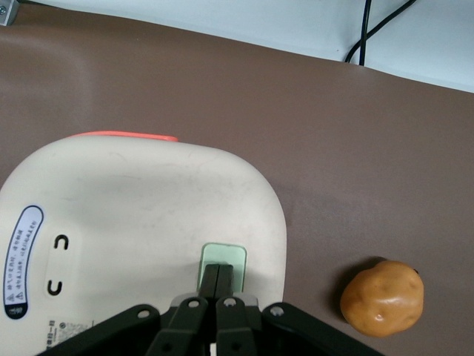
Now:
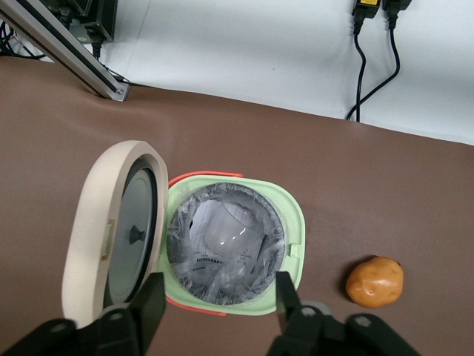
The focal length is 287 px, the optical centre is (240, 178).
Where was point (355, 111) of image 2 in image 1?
[358, 50]
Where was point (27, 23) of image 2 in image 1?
out of view
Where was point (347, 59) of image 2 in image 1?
out of view
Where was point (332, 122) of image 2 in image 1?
[326, 65]
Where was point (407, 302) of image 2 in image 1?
[422, 321]
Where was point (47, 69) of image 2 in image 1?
out of view
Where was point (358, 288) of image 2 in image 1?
[359, 309]
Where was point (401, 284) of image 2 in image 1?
[421, 303]
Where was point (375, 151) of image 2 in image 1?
[384, 109]
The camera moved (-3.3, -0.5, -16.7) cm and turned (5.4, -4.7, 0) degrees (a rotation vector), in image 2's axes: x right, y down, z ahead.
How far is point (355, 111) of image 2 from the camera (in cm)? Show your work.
In image 1: (358, 50)
Lens distortion: small
Corrected for the turn = (358, 50) rotated by (-5.4, 4.7, 0) degrees = (382, 77)
Parallax in y = 77 - 111 = -34 px
Pixels from centre = 77 - 178 = -101 px
Depth = (focal length * move down - pixels from centre * move ahead) / parallax = (287 * (-0.5) - (-101) * (-16.7)) / (-34) = (-143.5 - 1686.7) / (-34) = -1830.2 / (-34) = 53.8 cm
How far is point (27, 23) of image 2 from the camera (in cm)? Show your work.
In image 1: out of view, so can't triangulate
Depth by eye ~ 33.6 cm
